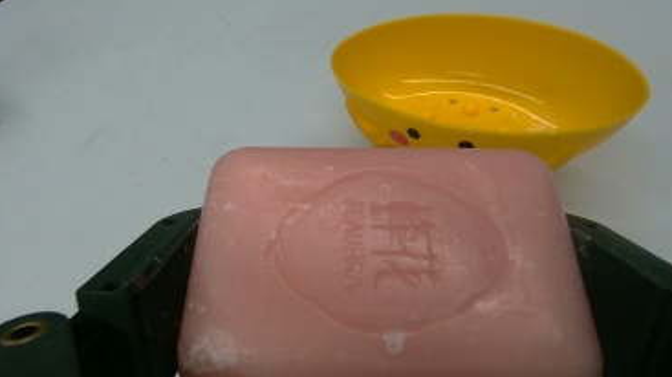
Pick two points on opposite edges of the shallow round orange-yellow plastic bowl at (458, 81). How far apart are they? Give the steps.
Real size ≈ 12.1 cm
Opposite edges: (334, 69), (643, 104)
Apparent size = √((643 - 334)² + (104 - 69)²) = 311 px
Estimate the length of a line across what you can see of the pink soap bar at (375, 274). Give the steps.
Real size ≈ 7.2 cm
Opposite edges: (193, 274), (579, 274)
Apparent size = 579 - 193 = 386 px
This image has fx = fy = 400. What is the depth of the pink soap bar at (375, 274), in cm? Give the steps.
Depth = focal length · real size / apparent size = 400 · 7.2 / 386 = 7.5 cm
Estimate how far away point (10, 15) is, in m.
0.426
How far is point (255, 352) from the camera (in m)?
0.067
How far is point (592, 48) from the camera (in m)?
0.162
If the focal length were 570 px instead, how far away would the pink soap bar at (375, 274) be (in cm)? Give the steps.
Depth = focal length · real size / apparent size = 570 · 7.2 / 386 = 10.6 cm
